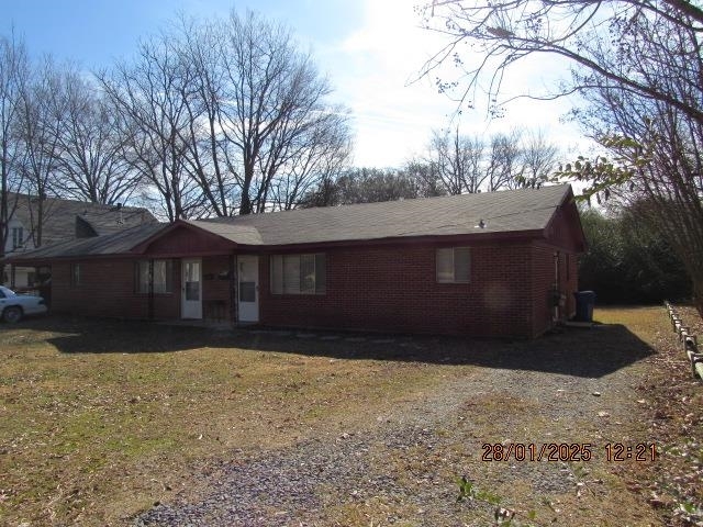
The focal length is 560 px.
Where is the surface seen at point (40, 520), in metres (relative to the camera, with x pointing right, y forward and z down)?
(-2.27, 4.12, 1.88)

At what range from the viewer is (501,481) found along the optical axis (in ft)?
14.9

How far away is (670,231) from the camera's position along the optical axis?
23.9 ft

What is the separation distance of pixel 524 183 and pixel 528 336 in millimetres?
9556

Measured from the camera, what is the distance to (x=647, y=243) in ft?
85.1

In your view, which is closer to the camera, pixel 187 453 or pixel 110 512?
pixel 110 512

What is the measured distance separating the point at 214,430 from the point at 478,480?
10.1ft

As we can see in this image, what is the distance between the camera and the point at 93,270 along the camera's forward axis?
21531mm

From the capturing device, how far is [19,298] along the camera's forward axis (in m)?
20.8

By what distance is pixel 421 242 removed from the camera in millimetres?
13555

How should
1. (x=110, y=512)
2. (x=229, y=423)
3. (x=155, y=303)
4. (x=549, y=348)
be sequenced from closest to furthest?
(x=110, y=512)
(x=229, y=423)
(x=549, y=348)
(x=155, y=303)

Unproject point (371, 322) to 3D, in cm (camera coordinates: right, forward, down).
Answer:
(53, 1477, 154)

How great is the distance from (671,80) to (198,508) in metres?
5.19

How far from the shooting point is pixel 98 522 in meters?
4.06

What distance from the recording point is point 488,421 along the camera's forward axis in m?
6.34

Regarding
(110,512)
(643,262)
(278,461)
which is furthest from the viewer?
(643,262)

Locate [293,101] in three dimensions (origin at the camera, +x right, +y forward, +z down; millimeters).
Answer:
(-3863, 37844, -10853)

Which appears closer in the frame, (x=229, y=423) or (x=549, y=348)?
(x=229, y=423)

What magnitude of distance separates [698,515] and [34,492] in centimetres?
492

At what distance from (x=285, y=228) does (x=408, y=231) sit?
5.27 m

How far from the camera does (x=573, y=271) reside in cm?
2003

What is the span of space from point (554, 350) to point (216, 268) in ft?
35.4

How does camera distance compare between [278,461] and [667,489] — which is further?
[278,461]
